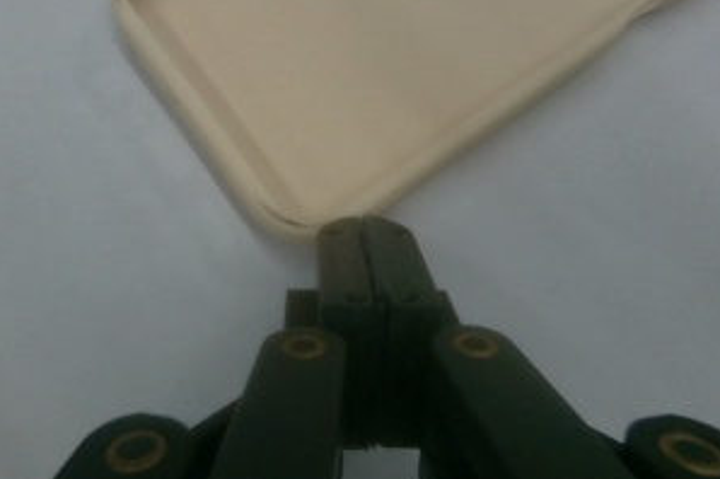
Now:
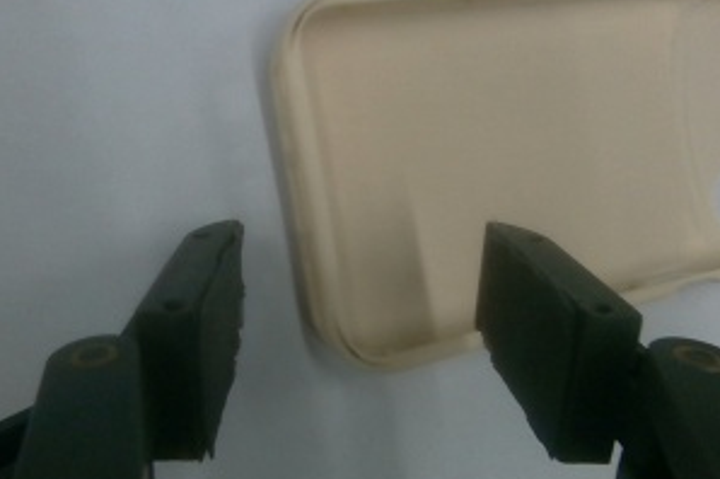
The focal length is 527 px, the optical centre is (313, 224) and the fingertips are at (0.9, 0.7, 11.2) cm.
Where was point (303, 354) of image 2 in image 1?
[261, 256]
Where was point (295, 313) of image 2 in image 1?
[238, 223]
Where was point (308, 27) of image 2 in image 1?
out of view
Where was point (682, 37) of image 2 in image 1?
out of view
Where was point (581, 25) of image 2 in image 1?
out of view
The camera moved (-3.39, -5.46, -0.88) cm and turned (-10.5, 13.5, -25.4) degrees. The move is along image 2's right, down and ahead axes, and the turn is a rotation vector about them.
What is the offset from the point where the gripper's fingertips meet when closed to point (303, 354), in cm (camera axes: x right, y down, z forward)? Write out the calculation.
Same point in image 1: (261, 256)
Lens distortion: small
Corrected for the turn = (261, 256) rotated by (10.5, -13.5, 25.4) degrees = (145, 105)
Disparity in y = 105 - 354 = -249 px
Pixels from centre = 105 - 224 = -119 px
Depth = (focal length * move down - pixels from centre * move ahead) / disparity = (527 * (-5.46) - (-119) * (-0.88)) / (-249) = (-2877.42 - 104.72) / (-249) = -2982.14 / (-249) = 12.0 cm
Right of the camera = (x - centre x) * depth / focal length = (303 - 313) * 12.0 / 527 = -0.2 cm
Down from the camera = (y - centre y) * depth / focal length = (354 - 224) * 12.0 / 527 = 3.0 cm
From the fingertips = (right, down, depth) - fingertips = (-0.2, 3.0, 12.0) - (0.9, 0.7, 11.2) = (-1.1, 2.3, 0.8) cm
If I closed now, would that point be between the fingertips? no
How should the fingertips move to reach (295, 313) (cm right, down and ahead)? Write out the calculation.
Same point in image 1: (238, 223)
Lens distortion: small
Corrected for the turn = (238, 223) rotated by (10.5, -13.5, 25.4) degrees = (136, 61)
Disparity in y = 61 - 313 = -252 px
Pixels from centre = 61 - 224 = -163 px
Depth = (focal length * move down - pixels from centre * move ahead) / disparity = (527 * (-5.46) - (-163) * (-0.88)) / (-252) = (-2877.42 - 143.44) / (-252) = -3020.86 / (-252) = 12.0 cm
Right of the camera = (x - centre x) * depth / focal length = (295 - 313) * 12.0 / 527 = -0.4 cm
Down from the camera = (y - centre y) * depth / focal length = (313 - 224) * 12.0 / 527 = 2.0 cm
From the fingertips = (right, down, depth) - fingertips = (-0.4, 2.0, 12.0) - (0.9, 0.7, 11.2) = (-1.3, 1.3, 0.8) cm
If I closed now, would that point be between the fingertips? maybe
